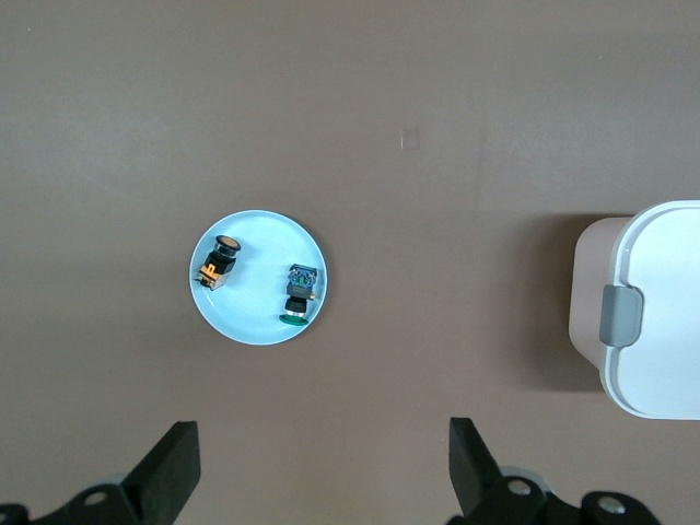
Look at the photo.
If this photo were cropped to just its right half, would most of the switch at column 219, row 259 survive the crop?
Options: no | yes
no
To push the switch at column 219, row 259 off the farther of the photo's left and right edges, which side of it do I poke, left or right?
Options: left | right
left
